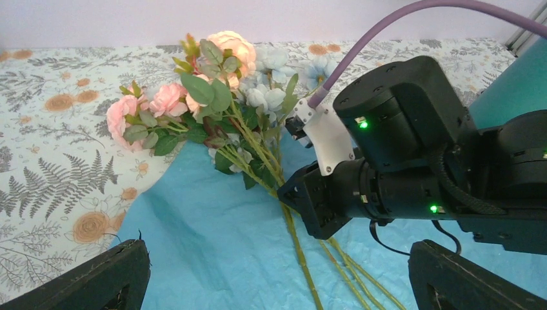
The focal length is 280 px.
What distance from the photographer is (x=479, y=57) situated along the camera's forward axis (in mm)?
668

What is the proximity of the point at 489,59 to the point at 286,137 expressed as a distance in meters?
0.577

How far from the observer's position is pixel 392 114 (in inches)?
6.84

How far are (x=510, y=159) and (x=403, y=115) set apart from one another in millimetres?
64

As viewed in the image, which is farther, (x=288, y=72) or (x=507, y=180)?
(x=288, y=72)

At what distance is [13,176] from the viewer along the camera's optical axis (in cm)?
36.7

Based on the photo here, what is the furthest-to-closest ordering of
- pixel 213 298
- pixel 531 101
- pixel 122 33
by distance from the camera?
pixel 122 33
pixel 531 101
pixel 213 298

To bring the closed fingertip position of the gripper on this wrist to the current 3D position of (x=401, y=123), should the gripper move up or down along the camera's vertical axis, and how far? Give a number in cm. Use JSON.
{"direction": "up", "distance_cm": 5.4}

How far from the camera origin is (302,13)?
1.886ft

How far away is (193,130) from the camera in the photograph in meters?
0.396

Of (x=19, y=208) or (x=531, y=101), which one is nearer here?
(x=19, y=208)

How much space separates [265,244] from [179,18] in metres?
0.448

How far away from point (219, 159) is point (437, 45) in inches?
24.26

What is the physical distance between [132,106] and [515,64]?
54.2 cm

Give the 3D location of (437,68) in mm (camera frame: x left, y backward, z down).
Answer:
(-100, -170, -53)

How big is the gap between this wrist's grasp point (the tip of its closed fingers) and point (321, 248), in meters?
0.277

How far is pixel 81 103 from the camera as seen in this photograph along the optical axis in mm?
452

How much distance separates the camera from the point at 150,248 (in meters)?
0.310

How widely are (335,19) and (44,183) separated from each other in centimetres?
59.5

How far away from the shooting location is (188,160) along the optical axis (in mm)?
409

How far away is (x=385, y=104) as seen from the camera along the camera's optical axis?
0.171 metres

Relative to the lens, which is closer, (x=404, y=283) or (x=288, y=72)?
(x=404, y=283)

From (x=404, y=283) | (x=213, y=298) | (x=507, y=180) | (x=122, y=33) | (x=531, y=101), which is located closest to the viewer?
(x=507, y=180)

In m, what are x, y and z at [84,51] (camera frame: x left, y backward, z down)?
(0.363, -0.528, -0.195)

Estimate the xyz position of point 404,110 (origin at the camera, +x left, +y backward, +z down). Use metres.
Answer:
(-0.080, -0.172, -0.027)

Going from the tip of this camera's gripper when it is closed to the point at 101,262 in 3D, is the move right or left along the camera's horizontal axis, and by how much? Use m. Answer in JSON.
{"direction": "left", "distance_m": 0.048}

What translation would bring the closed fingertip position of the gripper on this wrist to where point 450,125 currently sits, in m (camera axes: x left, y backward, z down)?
(-0.106, -0.074, -0.052)
